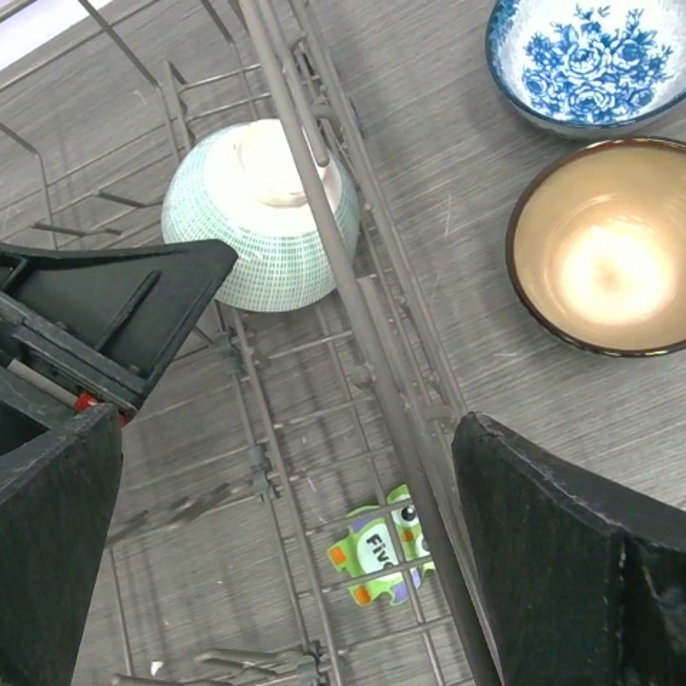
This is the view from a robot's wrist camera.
How far does the white-teal bowl @ (236, 199) sit from the gripper fingertips (millimeters)? Approx. 177 mm
distance from fingertips to the tan bowl @ (636, 229) (millimeters)? Approx. 272 mm
How far ahead of the fingertips, along the approach axis, is the blue-and-white floral bowl @ (598, 63) (millimeters)? Approx. 282 mm
For alignment with the blue-and-white floral bowl @ (598, 63), is a left correction of the hand required? No
